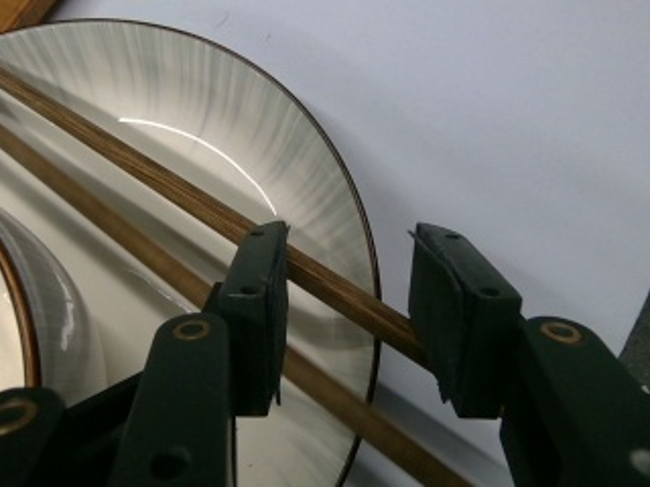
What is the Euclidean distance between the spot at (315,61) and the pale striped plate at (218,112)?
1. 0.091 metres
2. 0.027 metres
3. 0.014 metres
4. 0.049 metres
4.
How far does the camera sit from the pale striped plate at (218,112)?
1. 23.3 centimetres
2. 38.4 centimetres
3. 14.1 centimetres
3.
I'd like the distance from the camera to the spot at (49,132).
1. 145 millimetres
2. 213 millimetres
1.
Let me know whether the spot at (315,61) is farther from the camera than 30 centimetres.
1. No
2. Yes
1.
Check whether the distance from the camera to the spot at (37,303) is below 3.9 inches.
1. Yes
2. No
1.
